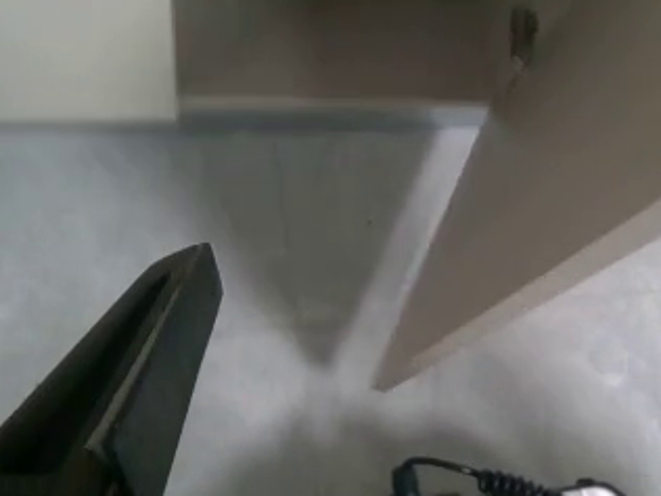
Tell me the distance between the camera and the point at 438,440. (in cm)
Answer: 82.0 centimeters
From where this photo was taken, how far away is the point at 157,214? (in cm)
Answer: 86.9 centimeters
Checking: how far is the point at 515,411 from the point at 157,214? (in cm)
Answer: 51.4 centimeters
